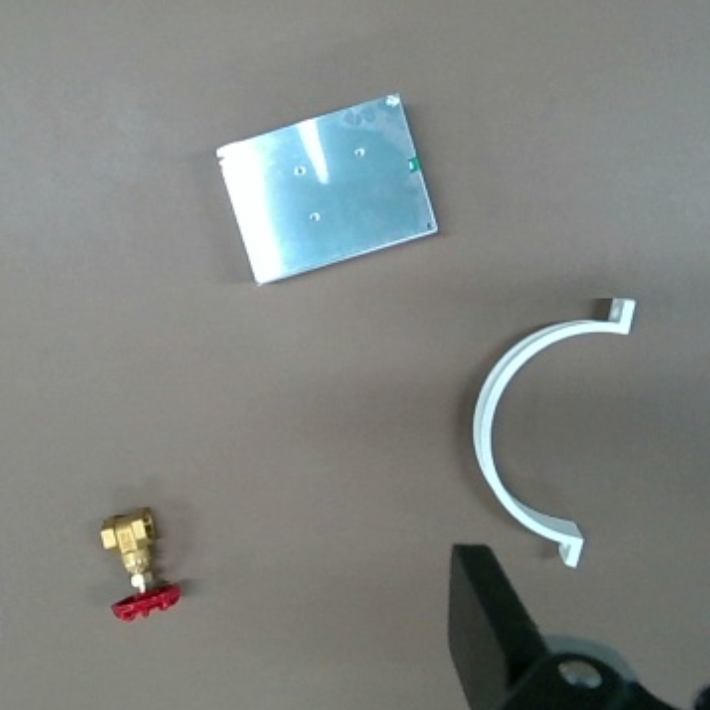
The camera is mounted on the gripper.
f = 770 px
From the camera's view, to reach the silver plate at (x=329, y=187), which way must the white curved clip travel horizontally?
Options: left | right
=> left
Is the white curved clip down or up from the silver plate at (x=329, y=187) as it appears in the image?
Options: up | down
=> down
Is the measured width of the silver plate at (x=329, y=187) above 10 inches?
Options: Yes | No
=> No
